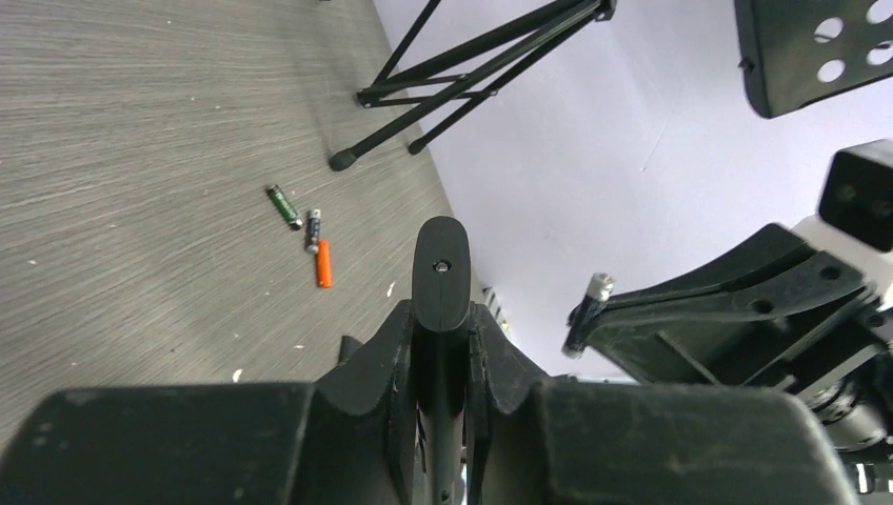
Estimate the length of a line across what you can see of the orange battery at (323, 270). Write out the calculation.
Physical size ≈ 4.4 cm
Edges: (322, 240), (325, 287)
Size in pixels = √((325 - 322)² + (287 - 240)²) = 47 px
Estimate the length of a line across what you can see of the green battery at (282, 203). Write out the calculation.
Physical size ≈ 4.2 cm
Edges: (270, 186), (299, 228)
Size in pixels = √((299 - 270)² + (228 - 186)²) = 51 px
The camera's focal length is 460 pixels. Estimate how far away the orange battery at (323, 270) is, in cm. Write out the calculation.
Depth = focal length × physical size / size in pixels = 460 × 4.4 / 47 = 43.1 cm
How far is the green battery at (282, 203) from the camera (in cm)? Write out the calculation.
Depth = focal length × physical size / size in pixels = 460 × 4.2 / 51 = 37.9 cm
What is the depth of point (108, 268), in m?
0.249
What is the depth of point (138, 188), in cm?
27.6
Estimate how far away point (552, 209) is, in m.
0.762
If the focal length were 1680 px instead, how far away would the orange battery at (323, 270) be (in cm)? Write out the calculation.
Depth = focal length × physical size / size in pixels = 1680 × 4.4 / 47 = 157.3 cm
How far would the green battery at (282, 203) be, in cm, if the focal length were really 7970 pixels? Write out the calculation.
Depth = focal length × physical size / size in pixels = 7970 × 4.2 / 51 = 656.4 cm
